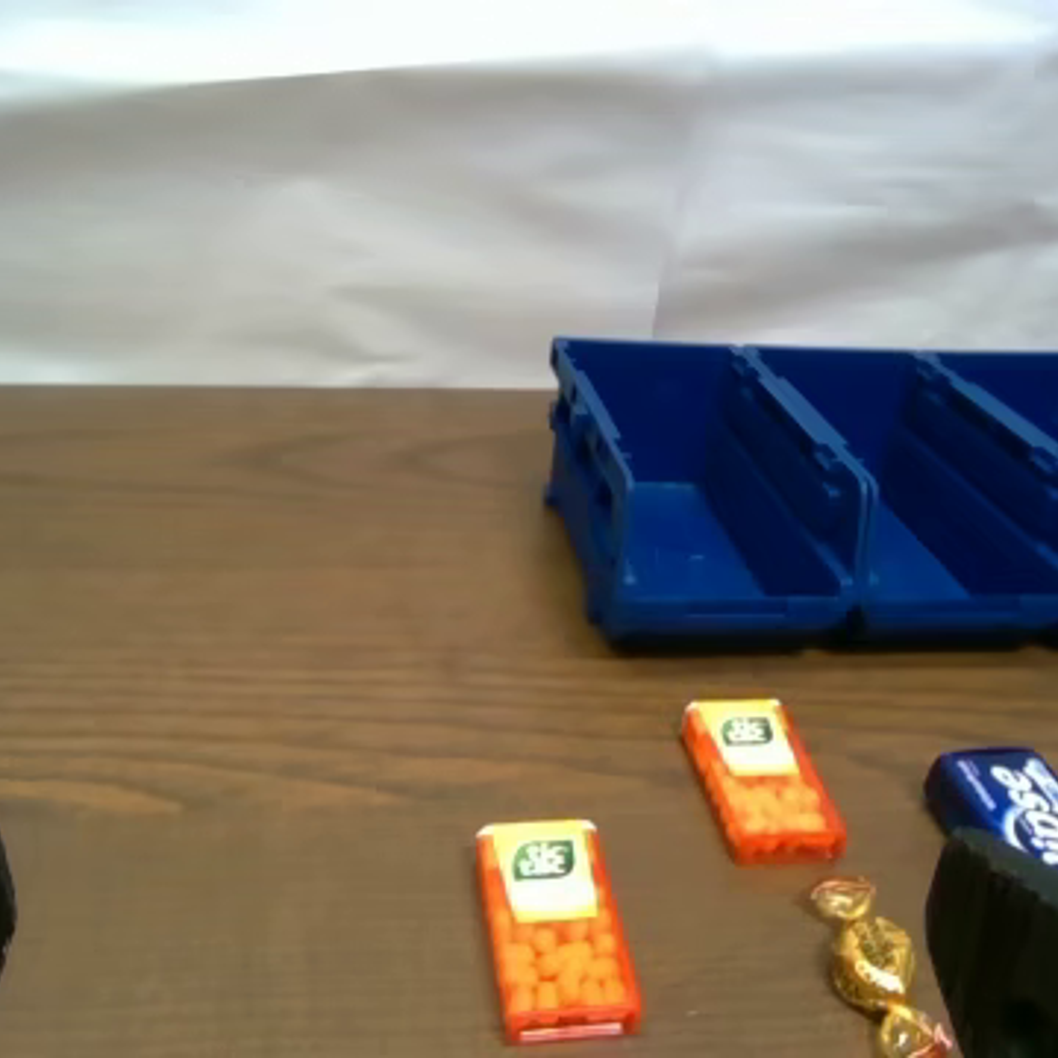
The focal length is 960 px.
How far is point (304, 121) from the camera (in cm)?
53.5
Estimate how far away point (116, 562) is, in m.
0.436
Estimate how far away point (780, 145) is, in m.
0.563
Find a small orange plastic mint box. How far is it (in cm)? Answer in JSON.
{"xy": [565, 968], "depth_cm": 26.2}
